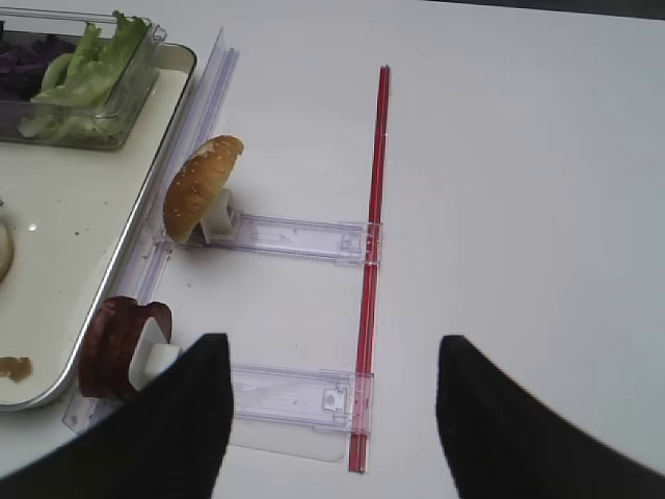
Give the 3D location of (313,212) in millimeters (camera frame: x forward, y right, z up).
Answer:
(423, -19, 18)

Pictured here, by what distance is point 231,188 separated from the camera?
0.436 metres

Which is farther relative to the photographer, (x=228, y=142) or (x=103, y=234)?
(x=103, y=234)

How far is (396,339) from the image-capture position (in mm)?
358

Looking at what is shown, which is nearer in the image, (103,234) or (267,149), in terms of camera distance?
(103,234)

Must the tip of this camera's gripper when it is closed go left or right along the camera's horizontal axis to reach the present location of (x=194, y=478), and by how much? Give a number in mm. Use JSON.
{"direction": "left", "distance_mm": 18}

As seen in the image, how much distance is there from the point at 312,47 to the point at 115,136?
0.231 m

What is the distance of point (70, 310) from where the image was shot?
0.363 metres

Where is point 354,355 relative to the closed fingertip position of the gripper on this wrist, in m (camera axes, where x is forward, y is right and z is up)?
(0.233, 0.014, -0.051)

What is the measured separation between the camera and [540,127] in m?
0.492

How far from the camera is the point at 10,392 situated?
0.328 m

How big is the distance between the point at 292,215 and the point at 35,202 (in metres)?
0.209

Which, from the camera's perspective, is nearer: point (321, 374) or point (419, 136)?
point (321, 374)

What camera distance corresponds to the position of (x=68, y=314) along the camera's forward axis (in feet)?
1.184

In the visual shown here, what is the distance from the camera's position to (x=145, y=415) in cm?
8.2

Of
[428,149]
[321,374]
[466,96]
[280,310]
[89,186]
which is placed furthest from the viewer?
[466,96]

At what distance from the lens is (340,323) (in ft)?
1.201

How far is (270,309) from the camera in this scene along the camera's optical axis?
37.0 centimetres

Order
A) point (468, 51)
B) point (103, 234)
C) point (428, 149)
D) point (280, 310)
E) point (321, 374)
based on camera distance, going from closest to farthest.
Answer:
1. point (321, 374)
2. point (280, 310)
3. point (103, 234)
4. point (428, 149)
5. point (468, 51)

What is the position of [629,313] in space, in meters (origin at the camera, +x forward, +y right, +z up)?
(0.379, 0.217, -0.059)

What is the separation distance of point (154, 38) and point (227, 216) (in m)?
0.229

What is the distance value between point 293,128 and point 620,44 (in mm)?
388

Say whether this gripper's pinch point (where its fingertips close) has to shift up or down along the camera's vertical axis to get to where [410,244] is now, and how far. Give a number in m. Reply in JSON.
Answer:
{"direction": "up", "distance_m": 0.024}

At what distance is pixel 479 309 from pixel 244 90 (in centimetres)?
30.9

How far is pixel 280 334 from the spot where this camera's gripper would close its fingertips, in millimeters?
246

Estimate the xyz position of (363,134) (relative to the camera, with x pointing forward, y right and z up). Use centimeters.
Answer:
(47.9, 2.6, 9.4)

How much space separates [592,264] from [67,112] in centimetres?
44.6
